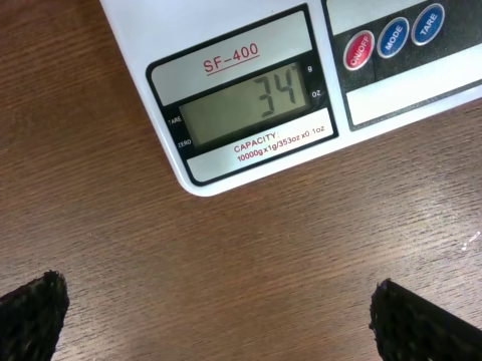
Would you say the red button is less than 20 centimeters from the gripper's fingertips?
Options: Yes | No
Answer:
Yes
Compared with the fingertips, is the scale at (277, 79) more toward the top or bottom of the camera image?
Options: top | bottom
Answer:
top
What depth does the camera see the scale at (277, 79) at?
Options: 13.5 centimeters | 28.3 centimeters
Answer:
13.5 centimeters
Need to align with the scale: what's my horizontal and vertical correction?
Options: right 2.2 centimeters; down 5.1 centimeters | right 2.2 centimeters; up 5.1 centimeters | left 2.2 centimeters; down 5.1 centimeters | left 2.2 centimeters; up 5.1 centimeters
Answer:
right 2.2 centimeters; up 5.1 centimeters
